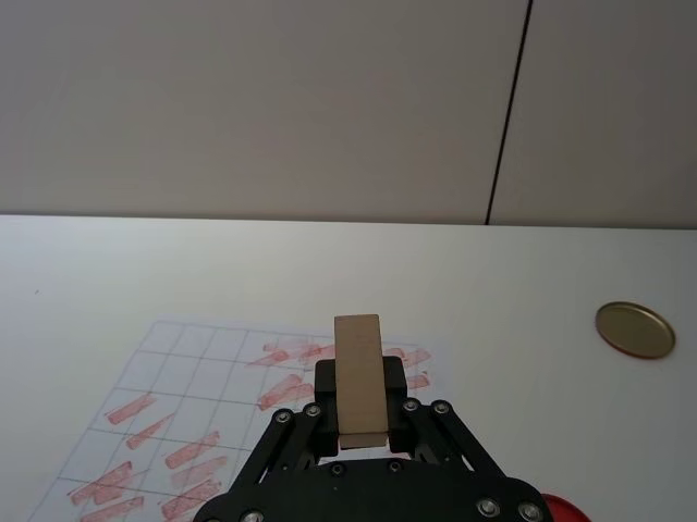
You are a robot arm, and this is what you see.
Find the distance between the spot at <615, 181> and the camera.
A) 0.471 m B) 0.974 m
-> A)
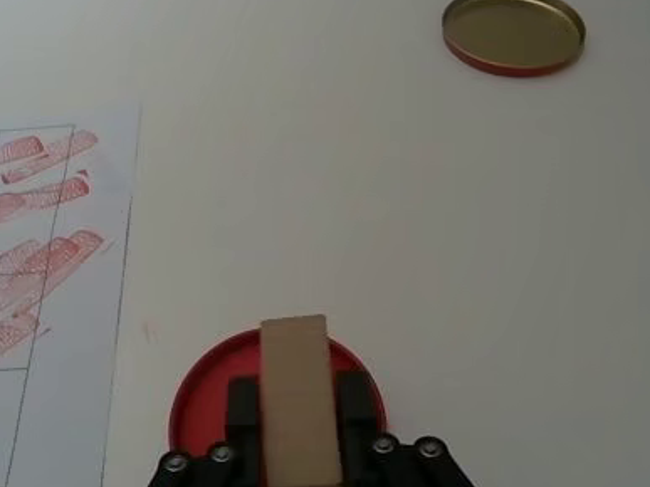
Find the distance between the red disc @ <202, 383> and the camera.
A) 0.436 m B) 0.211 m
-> B)
